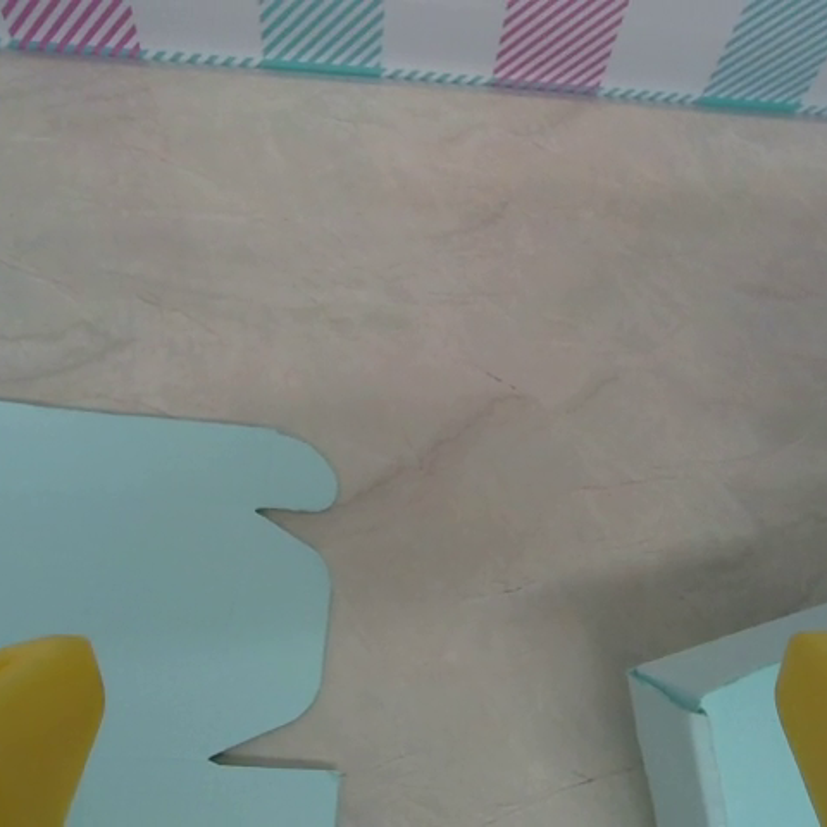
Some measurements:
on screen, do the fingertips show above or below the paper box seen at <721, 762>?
above

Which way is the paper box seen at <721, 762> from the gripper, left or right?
right

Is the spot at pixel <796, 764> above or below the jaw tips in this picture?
below

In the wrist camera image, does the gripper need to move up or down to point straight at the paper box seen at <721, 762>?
down

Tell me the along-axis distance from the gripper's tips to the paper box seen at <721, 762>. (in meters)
0.077 m

